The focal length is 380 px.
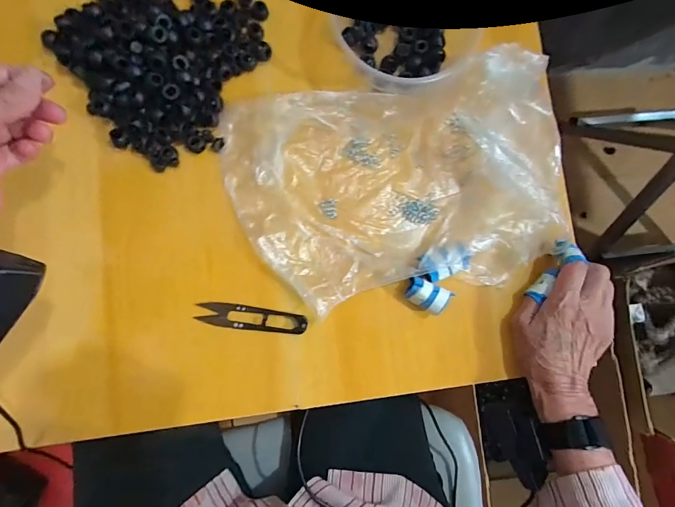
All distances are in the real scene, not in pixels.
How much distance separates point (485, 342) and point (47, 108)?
417mm

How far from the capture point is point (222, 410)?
0.35m

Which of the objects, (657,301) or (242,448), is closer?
(242,448)

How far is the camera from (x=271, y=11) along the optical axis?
388mm

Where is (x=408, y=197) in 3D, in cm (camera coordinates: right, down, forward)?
(7.1, -5.6, 38.1)

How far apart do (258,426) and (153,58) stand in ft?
1.36

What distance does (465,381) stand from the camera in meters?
0.37

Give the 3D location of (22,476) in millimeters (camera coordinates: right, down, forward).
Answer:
(-401, 285, 486)

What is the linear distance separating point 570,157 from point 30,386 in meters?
1.08

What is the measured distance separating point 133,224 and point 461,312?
331 mm

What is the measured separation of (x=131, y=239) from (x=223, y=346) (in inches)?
5.28

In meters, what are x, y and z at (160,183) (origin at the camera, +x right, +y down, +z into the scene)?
(-0.172, -0.068, 0.371)

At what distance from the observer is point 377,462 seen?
1.369 feet

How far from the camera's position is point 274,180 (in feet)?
1.21

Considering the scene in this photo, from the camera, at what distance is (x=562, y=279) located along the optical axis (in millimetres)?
349

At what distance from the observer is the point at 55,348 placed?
13.58 inches

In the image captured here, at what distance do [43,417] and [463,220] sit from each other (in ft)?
1.38

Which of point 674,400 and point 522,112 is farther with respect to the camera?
point 674,400

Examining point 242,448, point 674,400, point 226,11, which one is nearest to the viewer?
point 226,11

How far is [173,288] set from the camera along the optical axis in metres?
0.36

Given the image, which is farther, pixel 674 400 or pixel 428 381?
pixel 674 400

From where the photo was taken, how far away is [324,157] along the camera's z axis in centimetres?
37.8

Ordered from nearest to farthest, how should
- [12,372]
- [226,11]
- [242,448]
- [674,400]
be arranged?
1. [12,372]
2. [226,11]
3. [242,448]
4. [674,400]
